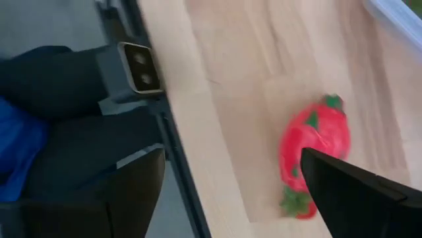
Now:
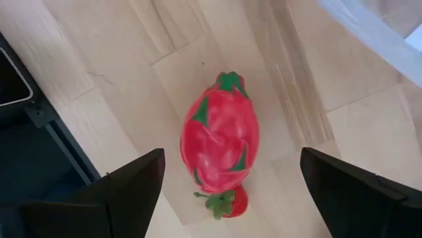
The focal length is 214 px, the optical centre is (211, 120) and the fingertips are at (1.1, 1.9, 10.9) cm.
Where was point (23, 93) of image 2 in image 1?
[154, 86]
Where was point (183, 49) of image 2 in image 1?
[291, 73]
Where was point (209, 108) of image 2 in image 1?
[318, 117]
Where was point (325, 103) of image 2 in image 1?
[402, 133]
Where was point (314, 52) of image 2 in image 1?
[399, 92]
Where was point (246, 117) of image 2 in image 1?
[344, 130]
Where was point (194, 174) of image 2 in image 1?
[295, 168]
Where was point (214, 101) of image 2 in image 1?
[322, 113]
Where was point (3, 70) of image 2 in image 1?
[147, 66]
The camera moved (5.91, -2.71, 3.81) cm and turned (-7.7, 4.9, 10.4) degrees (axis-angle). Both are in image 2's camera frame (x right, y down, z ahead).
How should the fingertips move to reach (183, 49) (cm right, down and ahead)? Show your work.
In image 1: (291, 73)
Lens distortion: small
Without the rotation = (291, 73) rotated by (7.7, -4.9, -10.4) degrees = (261, 31)
Parallax in x = 261 - 183 = 78 px
Pixels from centre = 261 - 211 = 50 px
Depth = (focal length * move right - pixels from centre * move ahead) / parallax = (214 * 5.91 - 50 * 3.81) / 78 = (1264.74 - 190.5) / 78 = 1074.24 / 78 = 13.8 cm
Right of the camera = (x - centre x) * depth / focal length = (183 - 211) * 13.8 / 214 = -1.8 cm
Down from the camera = (y - centre y) * depth / focal length = (49 - 120) * 13.8 / 214 = -4.6 cm
Offset = (right, down, depth) - fingertips = (-1.8, -4.6, 13.8) - (1.1, 1.9, 10.9) = (-2.9, -6.5, 2.9) cm
Between the fingers? no
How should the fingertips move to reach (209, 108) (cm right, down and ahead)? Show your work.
In image 1: (318, 117)
Lens distortion: small
Without the rotation = (318, 117) rotated by (7.7, -4.9, -10.4) degrees = (293, 71)
Parallax in x = 293 - 209 = 84 px
Pixels from centre = 293 - 211 = 82 px
Depth = (focal length * move right - pixels from centre * move ahead) / parallax = (214 * 5.91 - 82 * 3.81) / 84 = (1264.74 - 312.42) / 84 = 952.32 / 84 = 11.3 cm
Right of the camera = (x - centre x) * depth / focal length = (209 - 211) * 11.3 / 214 = -0.1 cm
Down from the camera = (y - centre y) * depth / focal length = (108 - 120) * 11.3 / 214 = -0.6 cm
Offset = (right, down, depth) - fingertips = (-0.1, -0.6, 11.3) - (1.1, 1.9, 10.9) = (-1.2, -2.5, 0.4) cm
Between the fingers? no
